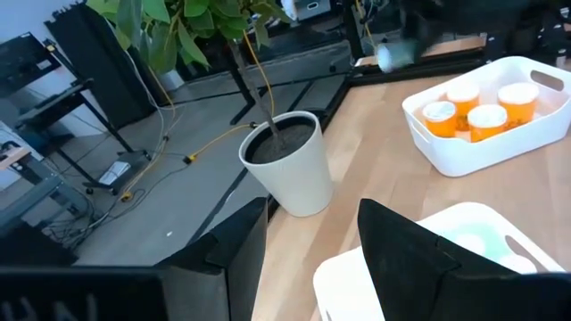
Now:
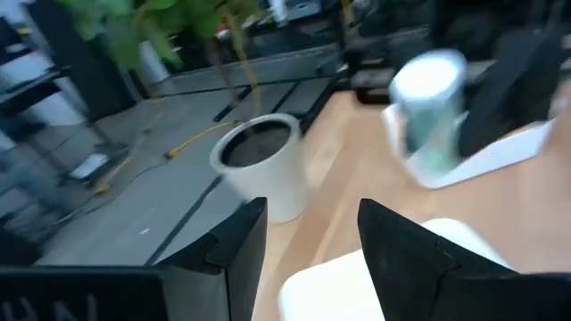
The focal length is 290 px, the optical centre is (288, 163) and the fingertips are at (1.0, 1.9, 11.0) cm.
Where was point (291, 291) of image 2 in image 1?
[321, 278]
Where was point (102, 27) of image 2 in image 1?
[140, 36]
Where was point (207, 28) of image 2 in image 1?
[234, 30]
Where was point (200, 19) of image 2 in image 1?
[226, 22]
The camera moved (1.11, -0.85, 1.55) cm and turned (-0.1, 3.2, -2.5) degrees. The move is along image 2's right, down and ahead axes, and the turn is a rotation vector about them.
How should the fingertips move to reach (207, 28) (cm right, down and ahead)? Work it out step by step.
Same point in image 1: (234, 30)
Lens distortion: small
Without the rotation = (234, 30) rotated by (0.1, -3.2, 2.5) degrees = (223, 25)
Shift in x = 223 − 207 = 16 px
Pixels from centre = 223 − 288 = -65 px
Depth = (focal length × move right − pixels from centre × move ahead) ÷ shift = (290 × 1.11 − (-65) × 1.55) ÷ 16 = (321.9 − (-100.75)) ÷ 16 = 422.65 ÷ 16 = 26.4 cm
Right of the camera ≈ -7.4 cm
Down from the camera ≈ -12.5 cm
From the fingertips = (right, down, depth) − fingertips = (-7.4, -12.5, 26.4) − (1.0, 1.9, 11.0) = (-8.4, -14.4, 15.4) cm
Between the fingers? no
